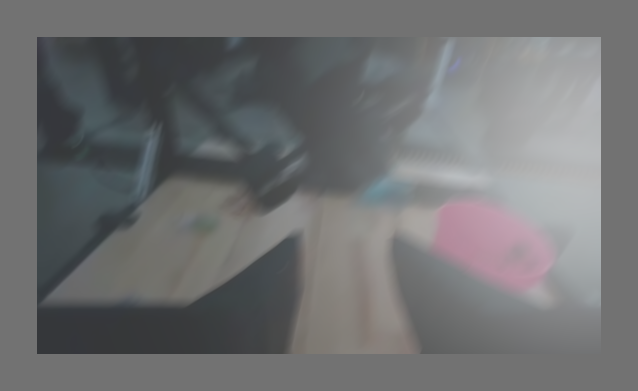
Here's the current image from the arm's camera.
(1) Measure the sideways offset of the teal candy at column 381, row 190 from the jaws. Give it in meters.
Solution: right by 0.033 m
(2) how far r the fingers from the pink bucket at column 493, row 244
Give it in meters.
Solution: 0.425 m
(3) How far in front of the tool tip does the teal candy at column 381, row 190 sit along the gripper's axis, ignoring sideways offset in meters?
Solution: 0.103 m
